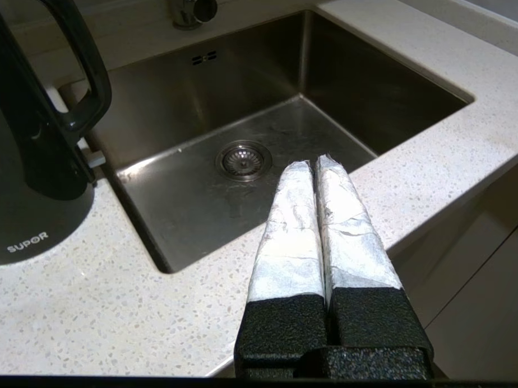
The width across the drain at (x=243, y=163) works out to 4.5 inches.
Measured from the camera, the closer of the drain at (x=243, y=163) and the black electric kettle is the black electric kettle.
